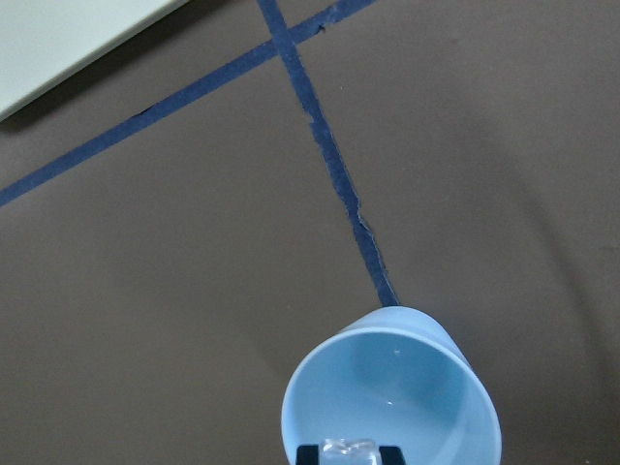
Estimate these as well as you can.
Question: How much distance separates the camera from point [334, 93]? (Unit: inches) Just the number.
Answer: 9.4

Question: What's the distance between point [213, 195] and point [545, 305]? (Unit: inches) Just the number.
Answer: 7.3

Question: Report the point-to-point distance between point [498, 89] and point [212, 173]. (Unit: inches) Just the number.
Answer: 6.2

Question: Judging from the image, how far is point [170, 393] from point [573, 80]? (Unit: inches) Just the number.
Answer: 10.9

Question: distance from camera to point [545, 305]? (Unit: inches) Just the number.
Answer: 8.6

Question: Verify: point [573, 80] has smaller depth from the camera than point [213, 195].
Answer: Yes.

